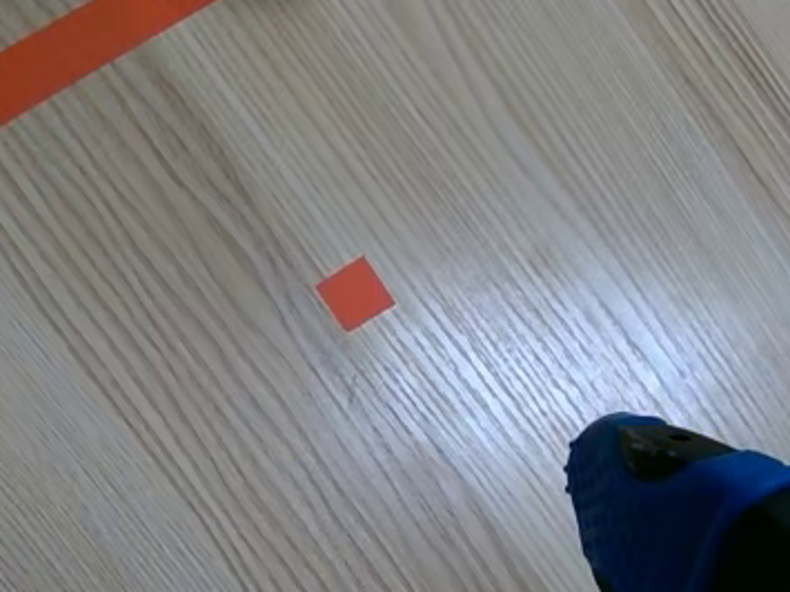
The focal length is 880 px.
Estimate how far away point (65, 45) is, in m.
0.279
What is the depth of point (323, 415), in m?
0.287
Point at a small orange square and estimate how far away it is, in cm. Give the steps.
Pixel: (354, 297)
Opposite edges: (338, 270), (370, 318)
Apparent size = sqrt((370 - 338)^2 + (318 - 270)^2) = 58 px
Actual size ≈ 1.9 cm
Depth = focal length * actual size / apparent size = 880 * 1.9 / 58 = 28.8 cm
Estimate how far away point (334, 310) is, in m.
0.291
